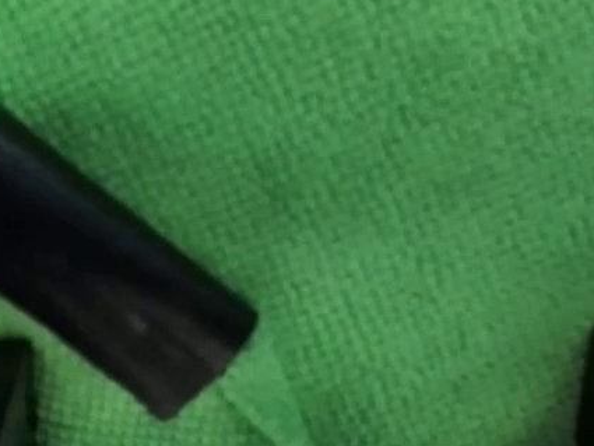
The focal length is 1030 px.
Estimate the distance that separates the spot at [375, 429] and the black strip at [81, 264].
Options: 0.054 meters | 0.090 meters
0.054 meters
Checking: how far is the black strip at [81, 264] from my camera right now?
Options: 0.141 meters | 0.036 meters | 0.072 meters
0.141 meters
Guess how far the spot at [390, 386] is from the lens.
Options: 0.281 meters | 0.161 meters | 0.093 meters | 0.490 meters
0.161 meters
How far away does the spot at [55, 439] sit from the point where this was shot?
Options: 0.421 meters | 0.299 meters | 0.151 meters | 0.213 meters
0.151 meters
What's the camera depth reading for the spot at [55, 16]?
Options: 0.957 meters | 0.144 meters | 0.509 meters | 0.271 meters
0.144 meters
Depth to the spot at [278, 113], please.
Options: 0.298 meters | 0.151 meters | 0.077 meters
0.151 meters
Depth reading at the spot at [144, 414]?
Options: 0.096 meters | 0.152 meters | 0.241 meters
0.152 meters
